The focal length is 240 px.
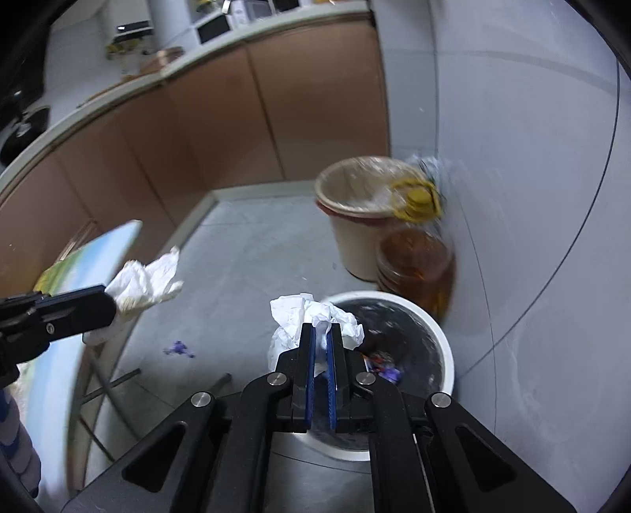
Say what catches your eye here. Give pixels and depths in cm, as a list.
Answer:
- white bin (443,347): 29.1 cm
- purple scrap (178,349): 66.4 cm
- amber jug (417,268): 44.3 cm
- tan lined bucket (355,236): 57.4 cm

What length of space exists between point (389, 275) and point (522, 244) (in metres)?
0.291

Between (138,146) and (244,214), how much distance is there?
605 mm

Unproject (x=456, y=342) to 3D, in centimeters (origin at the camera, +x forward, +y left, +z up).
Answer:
(40.0, -26.1, -14.1)

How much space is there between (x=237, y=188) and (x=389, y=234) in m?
0.904

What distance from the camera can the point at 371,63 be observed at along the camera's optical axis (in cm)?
57.3

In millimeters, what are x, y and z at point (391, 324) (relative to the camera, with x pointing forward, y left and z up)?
(380, -117, -90)

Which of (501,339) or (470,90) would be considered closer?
(501,339)

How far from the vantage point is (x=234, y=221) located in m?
1.075

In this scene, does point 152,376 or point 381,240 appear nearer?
point 381,240

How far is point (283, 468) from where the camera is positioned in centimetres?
41.0

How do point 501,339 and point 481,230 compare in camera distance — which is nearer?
point 501,339

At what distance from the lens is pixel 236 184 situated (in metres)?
1.108

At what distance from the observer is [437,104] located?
0.498m

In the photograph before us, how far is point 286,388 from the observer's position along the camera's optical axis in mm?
73

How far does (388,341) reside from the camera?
1.352ft

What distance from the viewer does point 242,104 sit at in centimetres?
77.0

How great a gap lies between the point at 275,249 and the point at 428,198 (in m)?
0.624
